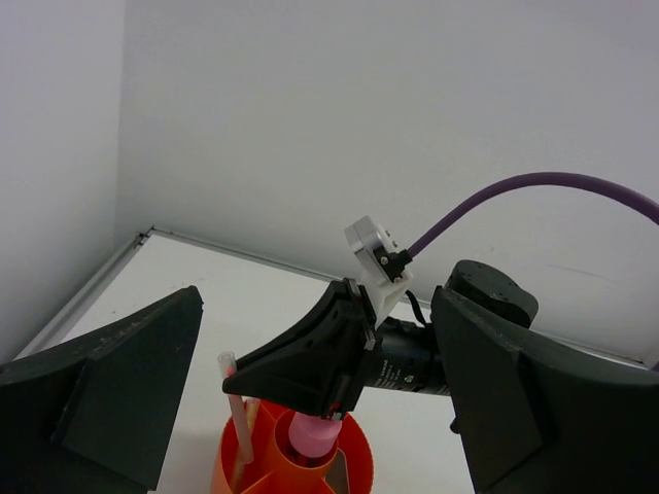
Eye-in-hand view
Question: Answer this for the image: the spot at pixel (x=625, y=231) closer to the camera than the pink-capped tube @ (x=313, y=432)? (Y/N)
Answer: N.

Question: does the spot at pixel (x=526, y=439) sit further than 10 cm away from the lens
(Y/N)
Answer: N.

